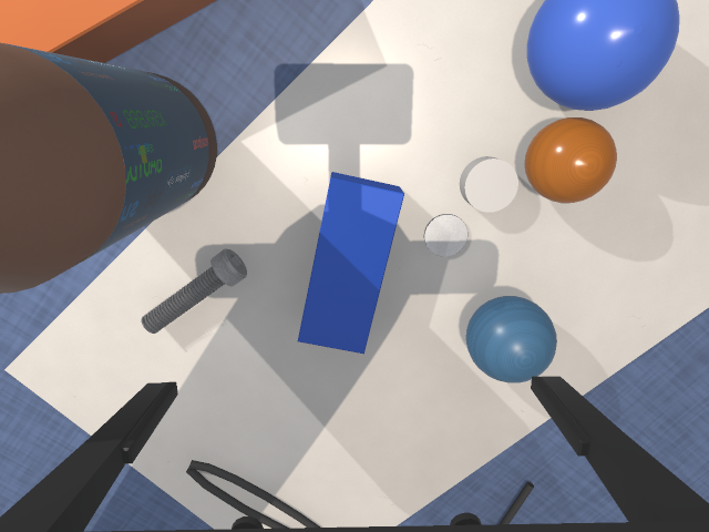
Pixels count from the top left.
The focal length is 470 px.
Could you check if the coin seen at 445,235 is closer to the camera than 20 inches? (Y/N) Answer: Y
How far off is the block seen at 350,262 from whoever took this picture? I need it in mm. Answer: I'd say 233 millimeters.
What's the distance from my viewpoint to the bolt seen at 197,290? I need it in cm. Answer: I'd say 24.5 centimeters.
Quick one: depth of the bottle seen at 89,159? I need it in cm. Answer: Maybe 11.9 centimeters.
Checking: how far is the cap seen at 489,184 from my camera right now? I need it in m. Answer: Looks like 0.233 meters.
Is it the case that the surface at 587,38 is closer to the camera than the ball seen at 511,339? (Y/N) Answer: Y
